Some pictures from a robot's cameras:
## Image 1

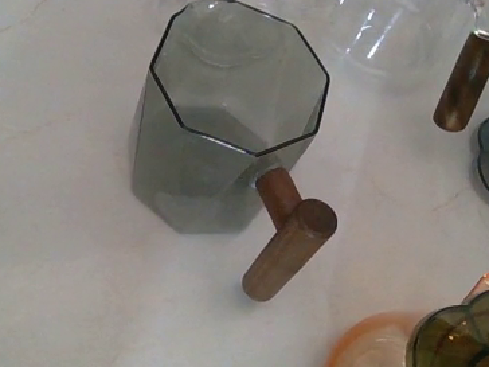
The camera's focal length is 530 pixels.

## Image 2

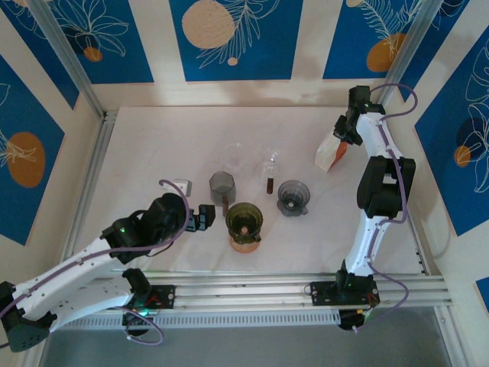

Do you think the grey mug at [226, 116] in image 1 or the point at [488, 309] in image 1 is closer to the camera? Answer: The point at [488, 309] in image 1.
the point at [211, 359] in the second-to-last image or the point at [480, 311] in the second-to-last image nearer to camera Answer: The point at [480, 311] in the second-to-last image.
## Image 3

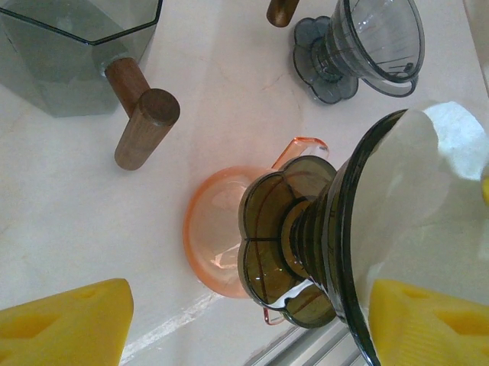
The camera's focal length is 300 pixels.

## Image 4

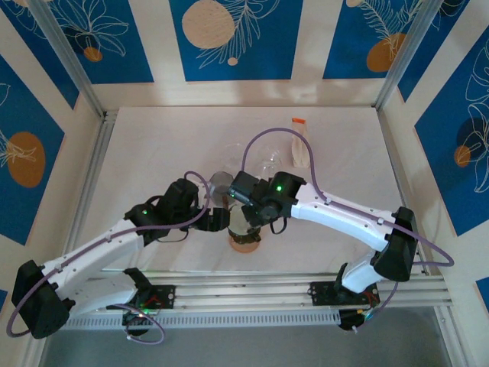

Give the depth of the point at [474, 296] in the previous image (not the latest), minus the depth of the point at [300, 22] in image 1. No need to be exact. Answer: -28 cm.
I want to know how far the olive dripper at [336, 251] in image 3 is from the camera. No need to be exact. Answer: 9 cm.
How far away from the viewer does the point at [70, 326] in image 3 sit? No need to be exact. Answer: 6 cm.
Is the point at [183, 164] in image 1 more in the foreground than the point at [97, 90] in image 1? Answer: Yes.
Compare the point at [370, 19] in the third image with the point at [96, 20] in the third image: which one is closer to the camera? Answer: The point at [96, 20] in the third image.
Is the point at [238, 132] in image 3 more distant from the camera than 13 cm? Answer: Yes.
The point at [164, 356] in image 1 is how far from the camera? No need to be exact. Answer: 27 cm.
